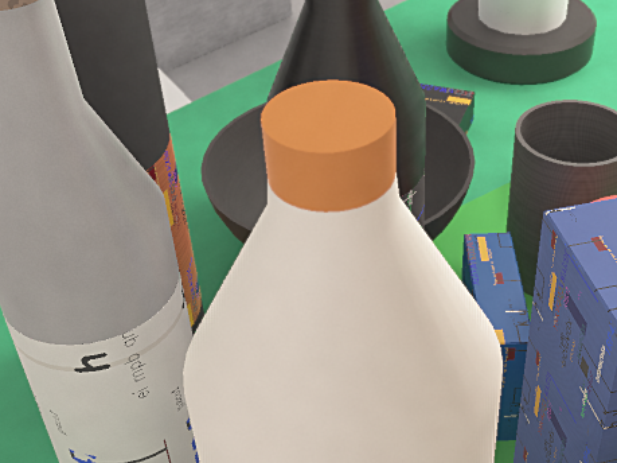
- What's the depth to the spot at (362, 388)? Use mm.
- 226 mm
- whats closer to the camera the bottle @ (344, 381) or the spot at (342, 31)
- the bottle @ (344, 381)
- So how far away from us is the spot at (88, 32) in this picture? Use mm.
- 422 mm
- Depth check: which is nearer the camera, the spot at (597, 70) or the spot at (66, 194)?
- the spot at (66, 194)
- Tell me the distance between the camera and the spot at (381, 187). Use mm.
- 216 mm
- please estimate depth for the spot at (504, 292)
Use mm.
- 505 mm
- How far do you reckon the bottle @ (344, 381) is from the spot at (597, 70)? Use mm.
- 675 mm
